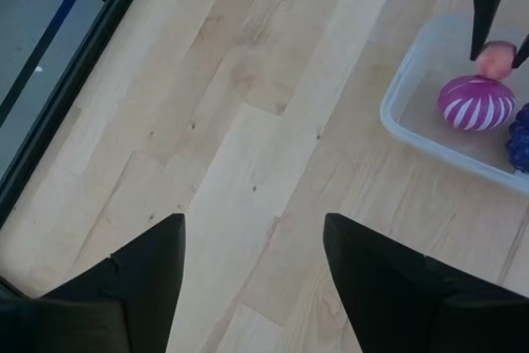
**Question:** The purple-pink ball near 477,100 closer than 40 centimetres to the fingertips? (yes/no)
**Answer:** Yes

